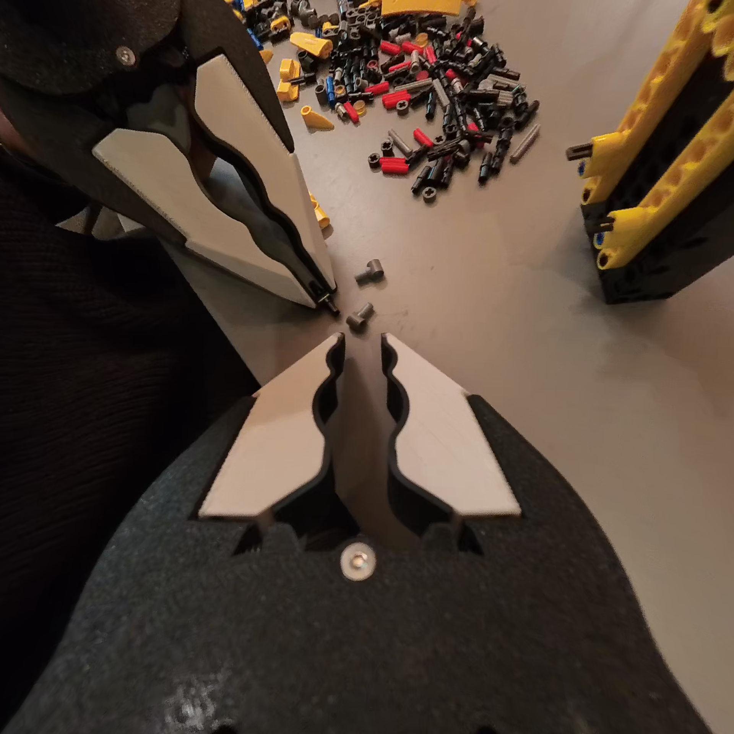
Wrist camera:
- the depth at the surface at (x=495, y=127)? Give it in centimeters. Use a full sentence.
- The surface at (x=495, y=127) has a depth from the camera of 17.6cm.
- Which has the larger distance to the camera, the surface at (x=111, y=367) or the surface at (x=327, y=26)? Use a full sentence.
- Ranking the surface at (x=111, y=367) and the surface at (x=327, y=26) by depth, the farther comes out as the surface at (x=327, y=26).
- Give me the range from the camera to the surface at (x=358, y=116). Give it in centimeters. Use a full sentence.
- Seen from the camera, the surface at (x=358, y=116) lies at a depth of 19.9cm.
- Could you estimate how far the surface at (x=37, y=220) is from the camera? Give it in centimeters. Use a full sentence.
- The surface at (x=37, y=220) appears at a camera distance of 18.2cm.
